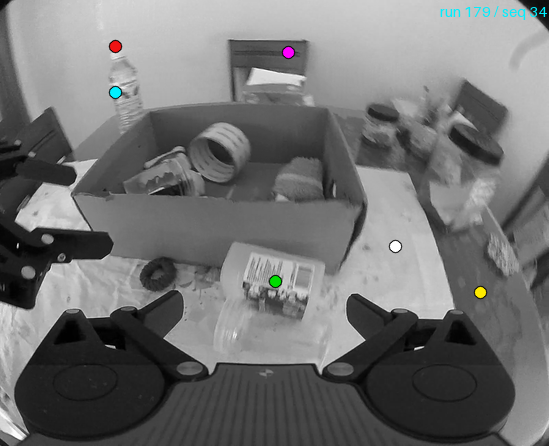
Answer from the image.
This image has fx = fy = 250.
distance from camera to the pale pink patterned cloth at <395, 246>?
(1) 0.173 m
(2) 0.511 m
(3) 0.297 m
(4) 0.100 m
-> 3
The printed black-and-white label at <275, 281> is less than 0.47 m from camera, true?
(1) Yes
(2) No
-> 1
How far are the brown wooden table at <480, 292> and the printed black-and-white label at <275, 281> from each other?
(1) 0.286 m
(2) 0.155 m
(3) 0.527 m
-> 1
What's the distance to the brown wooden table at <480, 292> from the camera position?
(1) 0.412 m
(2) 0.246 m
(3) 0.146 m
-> 2
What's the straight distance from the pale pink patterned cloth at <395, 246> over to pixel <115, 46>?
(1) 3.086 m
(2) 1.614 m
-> 2
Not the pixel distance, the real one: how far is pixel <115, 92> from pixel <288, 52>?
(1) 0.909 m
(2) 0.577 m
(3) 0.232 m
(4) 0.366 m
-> 1
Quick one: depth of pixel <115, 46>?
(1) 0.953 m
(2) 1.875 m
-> 1
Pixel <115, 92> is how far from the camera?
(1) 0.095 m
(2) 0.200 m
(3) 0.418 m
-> 3
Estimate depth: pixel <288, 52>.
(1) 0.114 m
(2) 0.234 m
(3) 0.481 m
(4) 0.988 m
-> 4
